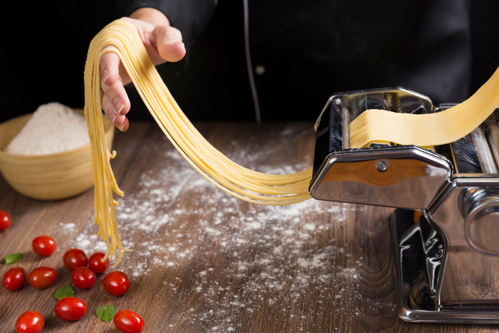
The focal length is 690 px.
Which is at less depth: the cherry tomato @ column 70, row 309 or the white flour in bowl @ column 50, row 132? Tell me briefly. Should be the cherry tomato.
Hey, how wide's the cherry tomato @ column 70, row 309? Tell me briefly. Best guess: 2.4 cm.
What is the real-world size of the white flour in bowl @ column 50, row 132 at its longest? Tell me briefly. Approximately 10.8 cm.
